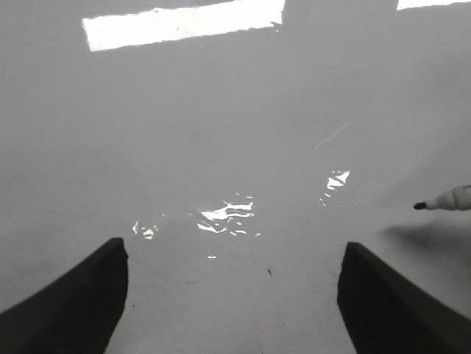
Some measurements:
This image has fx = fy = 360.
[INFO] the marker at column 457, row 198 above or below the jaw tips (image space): Above.
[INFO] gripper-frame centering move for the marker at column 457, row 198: 14.6 cm right, then 3.4 cm down.
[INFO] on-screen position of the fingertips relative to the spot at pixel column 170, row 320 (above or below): Above.
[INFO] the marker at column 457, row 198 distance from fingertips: 18.9 cm.
